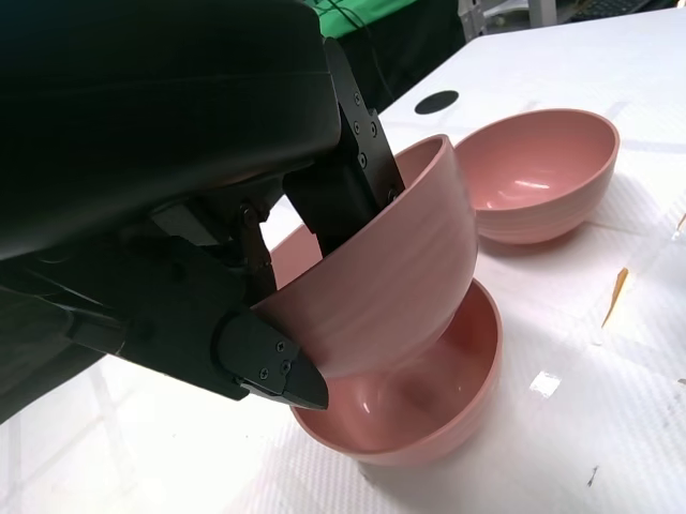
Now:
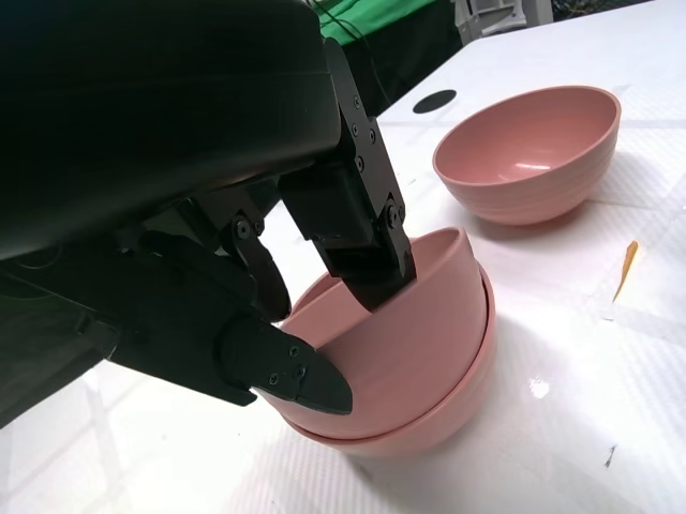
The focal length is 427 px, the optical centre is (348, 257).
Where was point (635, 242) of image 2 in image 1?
[625, 269]
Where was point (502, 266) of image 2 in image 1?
[500, 283]
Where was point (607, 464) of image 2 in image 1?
[589, 483]
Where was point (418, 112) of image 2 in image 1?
[420, 113]
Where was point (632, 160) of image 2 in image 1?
[628, 183]
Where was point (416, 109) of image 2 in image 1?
[418, 109]
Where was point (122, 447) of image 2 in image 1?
[132, 442]
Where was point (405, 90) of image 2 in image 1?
[407, 86]
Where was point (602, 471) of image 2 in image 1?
[585, 490]
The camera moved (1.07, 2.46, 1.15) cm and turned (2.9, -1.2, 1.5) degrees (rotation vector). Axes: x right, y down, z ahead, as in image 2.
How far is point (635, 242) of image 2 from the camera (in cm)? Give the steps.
In image 1: (625, 269)
Lens distortion: small
Corrected for the turn = (625, 269) rotated by (-2.9, 1.2, -1.5) degrees = (639, 283)
Shift in y = 283 - 242 = 41 px
Pixels from centre = 283 - 257 = 26 px
Depth = (focal length * move down - pixels from centre * move ahead) / shift = (427 * 2.46 - 26 * 1.15) / 41 = (1050.42 - 29.9) / 41 = 1020.52 / 41 = 24.9 cm
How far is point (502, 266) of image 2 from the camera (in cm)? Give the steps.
In image 1: (500, 283)
Lens distortion: small
Corrected for the turn = (500, 283) rotated by (-2.9, 1.2, -1.5) degrees = (512, 301)
Shift in y = 301 - 266 = 35 px
Pixels from centre = 301 - 257 = 44 px
Depth = (focal length * move down - pixels from centre * move ahead) / shift = (427 * 2.46 - 44 * 1.15) / 35 = (1050.42 - 50.6) / 35 = 999.82 / 35 = 28.6 cm
